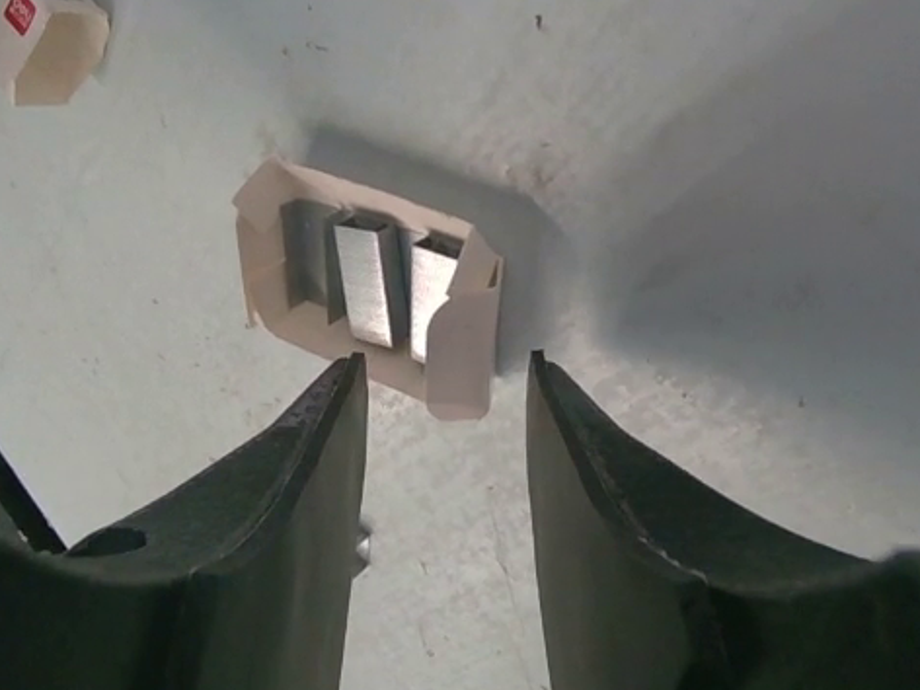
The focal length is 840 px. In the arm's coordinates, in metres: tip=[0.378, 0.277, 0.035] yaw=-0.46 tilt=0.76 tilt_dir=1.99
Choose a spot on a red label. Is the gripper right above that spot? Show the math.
Red label: at (18, 10)
Spot straight below the gripper: (472, 354)
Gap right in the image ≈ -0.124 m
Gap up in the image ≈ 0.052 m
Image right, in the arm's axes = (cos(yaw), sin(yaw)) = (cos(-0.46), sin(-0.46)) = (0.896, -0.444)
Image up, in the arm's axes = (-sin(yaw), cos(yaw)) = (0.444, 0.896)
Move = gap right × image right + gap up × image up = -0.124 × (0.896, -0.444) + 0.052 × (0.444, 0.896) = (-0.088, 0.102) m
Goal = tip + move = (0.378, 0.277) + (-0.088, 0.102) = (0.290, 0.379) m
Length of the move = √((-0.088)² + 0.102²) = 0.135 m
Lined up (within 0.02 m)? 0.135 ≥ 0.02, so no
